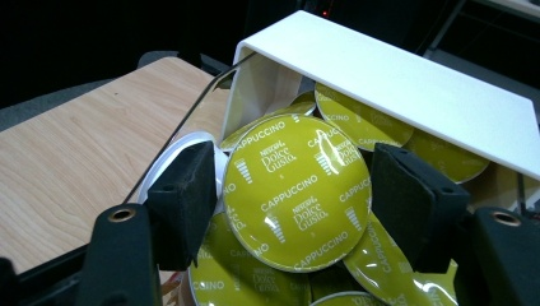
which farther pixel column 116, row 147 vs the yellow-green Cappuccino capsule located at column 296, row 191 ... Pixel column 116, row 147
depth diff pixel column 261, row 272 - pixel column 153, row 211 ... 1.1 in
larger camera distance pixel column 405, row 232 or pixel column 36, row 213 ... Pixel column 36, row 213
pixel column 315, row 199 z distance from camera ... 3.4 in
pixel column 480, row 239 depth estimate ... 2.4 in
